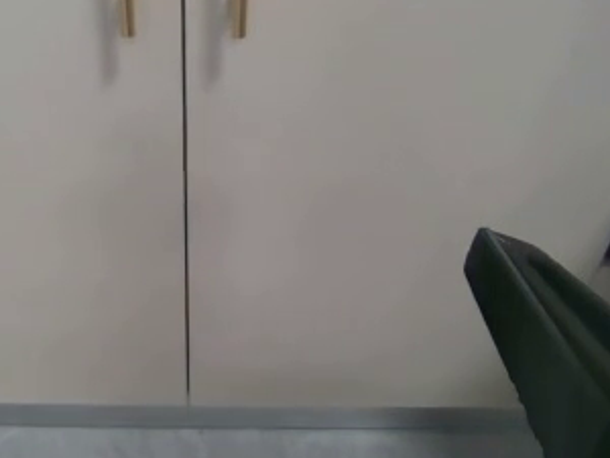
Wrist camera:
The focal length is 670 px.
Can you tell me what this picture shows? It shows a pair of plain pale cabinet doors with gold-coloured handles at the top, a grey strip along the bottom, and a dark gripper finger reaching in from the right.
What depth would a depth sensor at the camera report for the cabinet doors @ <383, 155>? 52.6 cm
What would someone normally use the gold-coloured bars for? Pulling the doors open
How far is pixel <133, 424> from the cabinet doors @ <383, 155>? 45.8 cm
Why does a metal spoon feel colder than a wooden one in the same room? Metal conducts heat away from your hand faster than wood does.
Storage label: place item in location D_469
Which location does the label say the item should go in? D_469
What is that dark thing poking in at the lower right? A gripper finger
